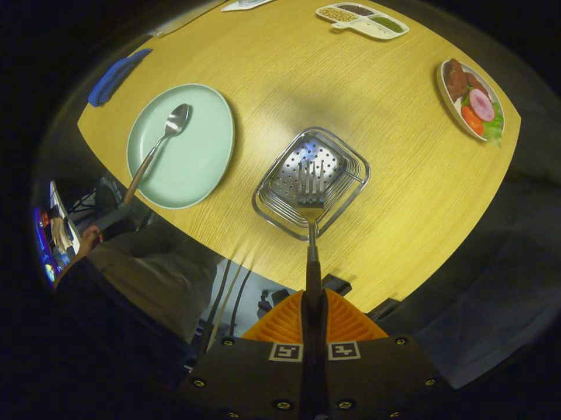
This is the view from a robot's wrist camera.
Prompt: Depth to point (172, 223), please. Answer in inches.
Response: Close to 11.9 in.

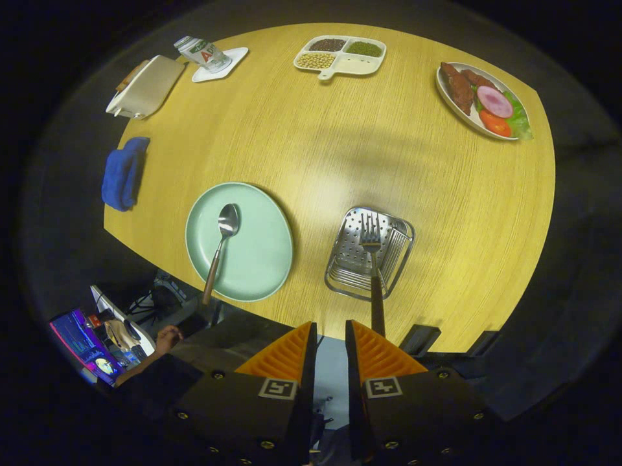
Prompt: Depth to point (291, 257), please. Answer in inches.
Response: Close to 11.9 in.

